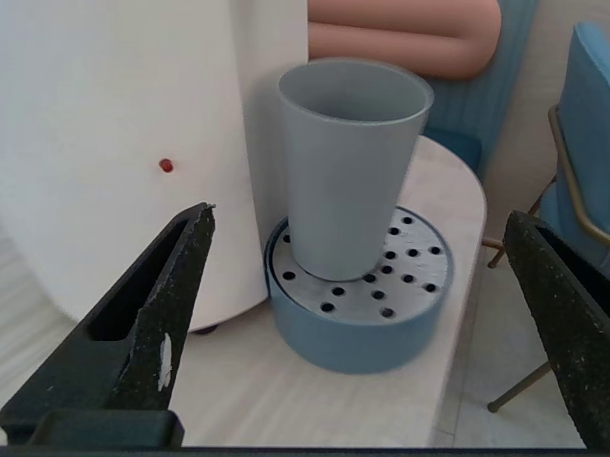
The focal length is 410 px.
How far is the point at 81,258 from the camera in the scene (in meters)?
0.255

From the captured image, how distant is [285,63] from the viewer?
0.775 ft

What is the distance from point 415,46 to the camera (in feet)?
3.340

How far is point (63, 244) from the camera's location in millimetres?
248

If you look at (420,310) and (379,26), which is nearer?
(420,310)

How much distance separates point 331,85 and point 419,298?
0.142 meters

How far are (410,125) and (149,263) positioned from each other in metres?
0.142

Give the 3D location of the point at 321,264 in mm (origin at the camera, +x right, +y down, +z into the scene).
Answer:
(11, 23, 266)

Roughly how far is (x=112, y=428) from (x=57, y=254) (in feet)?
0.737

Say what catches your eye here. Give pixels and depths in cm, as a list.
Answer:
- round blue drip tray [359,305]: 25.4 cm
- grey-green cup [344,172]: 21.2 cm

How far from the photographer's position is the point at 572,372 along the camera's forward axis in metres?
0.089

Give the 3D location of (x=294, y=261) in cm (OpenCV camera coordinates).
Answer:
(-0.7, 2.2, 28.6)

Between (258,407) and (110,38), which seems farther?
(258,407)

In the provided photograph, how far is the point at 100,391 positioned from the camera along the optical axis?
0.071 meters

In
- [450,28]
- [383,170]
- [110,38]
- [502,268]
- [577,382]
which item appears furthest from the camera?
[502,268]

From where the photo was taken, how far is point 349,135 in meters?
0.195

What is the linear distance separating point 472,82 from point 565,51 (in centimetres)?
22.3

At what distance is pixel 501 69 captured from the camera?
3.428 feet
